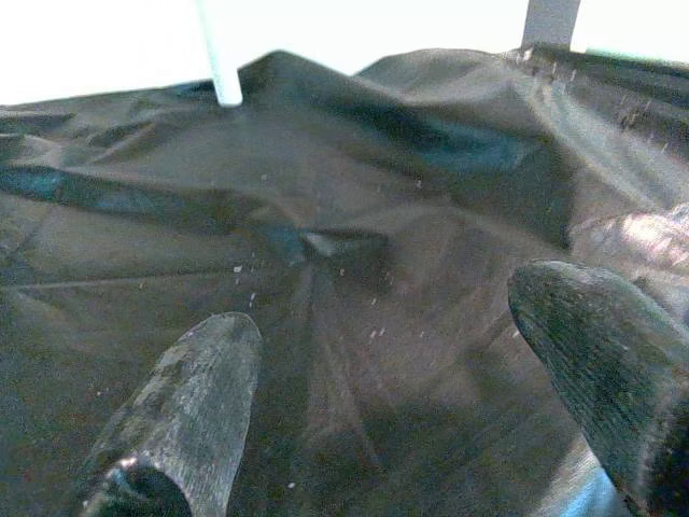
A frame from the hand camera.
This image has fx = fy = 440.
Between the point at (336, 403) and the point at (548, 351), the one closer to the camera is the point at (548, 351).
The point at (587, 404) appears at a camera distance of 7 centimeters.
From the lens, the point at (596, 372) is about 7 centimeters away.
